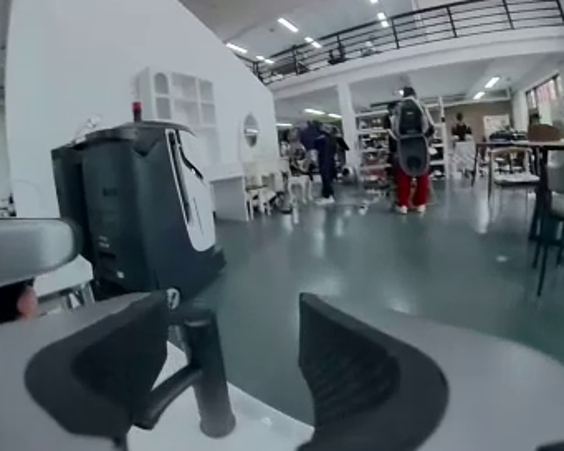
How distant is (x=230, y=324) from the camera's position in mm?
1184

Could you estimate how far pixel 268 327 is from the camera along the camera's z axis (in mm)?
1159

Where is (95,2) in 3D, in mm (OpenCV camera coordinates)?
(-1674, -1999, 1295)

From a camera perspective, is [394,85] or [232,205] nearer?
[232,205]

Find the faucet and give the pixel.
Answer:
[204, 375]

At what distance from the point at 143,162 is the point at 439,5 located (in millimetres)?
5929

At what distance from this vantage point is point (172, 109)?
223.0 centimetres

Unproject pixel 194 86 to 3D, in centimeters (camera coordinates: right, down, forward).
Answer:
(-99.5, -159.8, 246.6)

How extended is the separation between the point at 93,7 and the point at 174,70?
1.104m

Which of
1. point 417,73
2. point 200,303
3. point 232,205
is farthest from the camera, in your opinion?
point 417,73

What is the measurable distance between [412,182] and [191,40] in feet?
10.470

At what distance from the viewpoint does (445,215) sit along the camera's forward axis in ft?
8.226

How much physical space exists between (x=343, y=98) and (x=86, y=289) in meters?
5.581

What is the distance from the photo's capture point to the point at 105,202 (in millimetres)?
1065

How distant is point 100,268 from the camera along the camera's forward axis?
1.177 meters

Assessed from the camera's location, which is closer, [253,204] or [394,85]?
[253,204]

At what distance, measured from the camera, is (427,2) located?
145.66 inches

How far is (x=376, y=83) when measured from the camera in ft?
16.227
